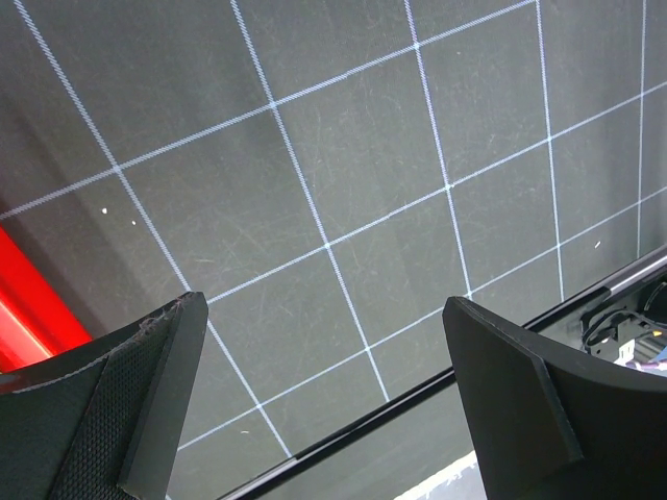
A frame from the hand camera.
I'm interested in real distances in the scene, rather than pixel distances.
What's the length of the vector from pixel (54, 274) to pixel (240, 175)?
approximately 132 millimeters
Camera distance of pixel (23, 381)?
approximately 70 millimeters
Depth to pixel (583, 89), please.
approximately 341 millimeters
